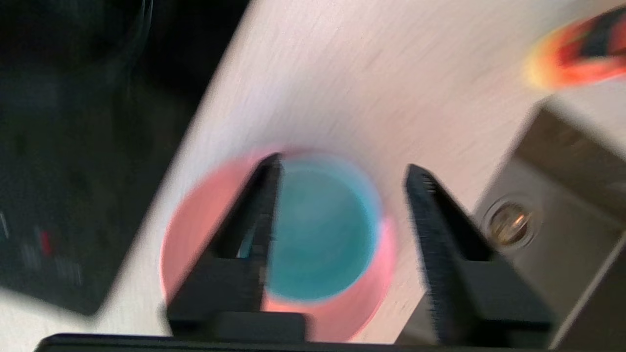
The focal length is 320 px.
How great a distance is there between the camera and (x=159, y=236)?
293 millimetres

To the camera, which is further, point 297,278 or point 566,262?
point 566,262

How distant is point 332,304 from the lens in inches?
12.49

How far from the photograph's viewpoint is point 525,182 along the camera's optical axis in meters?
0.560

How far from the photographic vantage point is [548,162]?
0.482 m

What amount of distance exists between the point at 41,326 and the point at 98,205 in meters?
0.128

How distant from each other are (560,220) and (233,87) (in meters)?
0.637

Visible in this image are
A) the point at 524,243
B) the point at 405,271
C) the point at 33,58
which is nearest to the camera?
the point at 33,58

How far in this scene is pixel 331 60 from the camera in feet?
0.945

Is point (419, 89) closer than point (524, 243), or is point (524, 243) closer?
point (419, 89)

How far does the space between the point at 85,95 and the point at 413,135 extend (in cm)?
29.2

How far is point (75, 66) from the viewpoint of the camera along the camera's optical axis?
25.6cm

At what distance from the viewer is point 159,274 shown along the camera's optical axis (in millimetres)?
299

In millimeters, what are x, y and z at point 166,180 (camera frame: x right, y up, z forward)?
(-132, 0, 284)

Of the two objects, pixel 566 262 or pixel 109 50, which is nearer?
pixel 109 50

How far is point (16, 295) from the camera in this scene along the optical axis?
281mm

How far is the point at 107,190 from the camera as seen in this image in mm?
277

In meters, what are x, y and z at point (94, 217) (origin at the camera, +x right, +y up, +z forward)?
(-0.194, -0.033, 0.279)

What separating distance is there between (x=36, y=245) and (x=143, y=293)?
9.8 centimetres

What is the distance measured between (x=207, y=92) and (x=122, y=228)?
0.144 m

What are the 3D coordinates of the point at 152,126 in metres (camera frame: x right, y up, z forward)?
(-0.140, 0.046, 0.274)

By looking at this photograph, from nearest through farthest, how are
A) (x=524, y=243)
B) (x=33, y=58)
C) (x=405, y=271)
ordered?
(x=33, y=58) → (x=405, y=271) → (x=524, y=243)

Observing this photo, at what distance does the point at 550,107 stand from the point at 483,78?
87 mm
